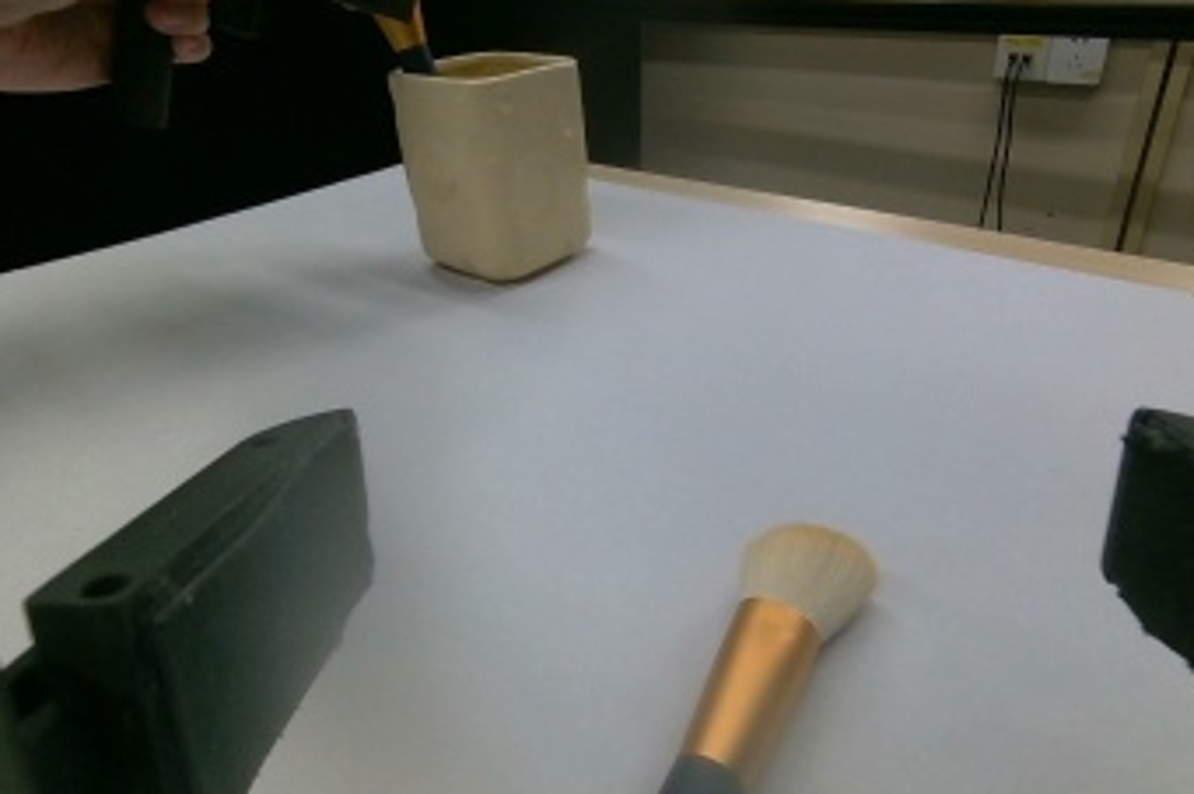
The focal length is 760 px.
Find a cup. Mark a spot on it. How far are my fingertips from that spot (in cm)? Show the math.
Where the fingertips would meet: at (727, 428), depth ~ 11.2 cm
Cup: at (491, 131), depth ~ 37.8 cm
Forward = object depth - fingertip depth = 37.8 - 11.2 = 26.6 cm
Right of the fingertips ~ -9.6 cm
Down from the fingertips ~ -13.2 cm
Straight-line distance = sqrt(forward**2 + right**2 + down**2) = sqrt(26.6**2 + (-9.6)**2 + (-13.2)**2) = 31.2 cm
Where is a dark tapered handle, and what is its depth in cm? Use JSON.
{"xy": [141, 47], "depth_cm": 34.5}
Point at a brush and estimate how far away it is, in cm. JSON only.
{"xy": [810, 575], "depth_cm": 20.0}
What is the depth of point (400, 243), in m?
0.490
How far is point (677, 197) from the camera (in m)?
0.548
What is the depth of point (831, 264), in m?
0.430
